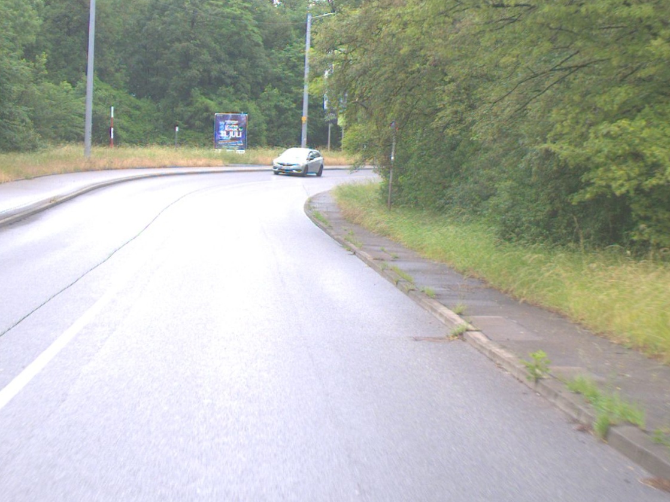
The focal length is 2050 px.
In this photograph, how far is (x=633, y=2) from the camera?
82.6 feet

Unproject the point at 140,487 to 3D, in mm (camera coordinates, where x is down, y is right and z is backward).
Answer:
(1216, -1004, -10590)

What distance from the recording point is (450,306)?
24557 mm

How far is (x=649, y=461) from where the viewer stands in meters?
11.7

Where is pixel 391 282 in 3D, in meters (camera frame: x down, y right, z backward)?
(0.47, 0.83, -30.43)

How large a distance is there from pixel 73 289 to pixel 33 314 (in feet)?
15.0

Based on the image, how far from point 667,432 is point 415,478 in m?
2.31

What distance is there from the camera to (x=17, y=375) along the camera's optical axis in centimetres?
1574

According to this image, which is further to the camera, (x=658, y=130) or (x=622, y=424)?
(x=658, y=130)

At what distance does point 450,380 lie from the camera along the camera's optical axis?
16.7 meters

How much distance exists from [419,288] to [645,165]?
5247mm

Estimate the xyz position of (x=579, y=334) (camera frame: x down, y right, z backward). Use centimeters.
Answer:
(83, 245, -2063)

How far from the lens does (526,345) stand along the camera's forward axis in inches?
754

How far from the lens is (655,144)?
24002mm

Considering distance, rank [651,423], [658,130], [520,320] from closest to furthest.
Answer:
[651,423] → [520,320] → [658,130]

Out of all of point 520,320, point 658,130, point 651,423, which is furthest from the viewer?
point 658,130

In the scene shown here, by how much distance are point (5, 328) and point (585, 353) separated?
227 inches

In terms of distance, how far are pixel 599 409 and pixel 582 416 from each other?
0.35m

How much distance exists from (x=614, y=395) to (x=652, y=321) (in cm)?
513

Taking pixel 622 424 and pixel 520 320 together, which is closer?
pixel 622 424

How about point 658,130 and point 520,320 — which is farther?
point 658,130

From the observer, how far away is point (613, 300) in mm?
21361

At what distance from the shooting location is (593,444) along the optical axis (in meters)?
12.8
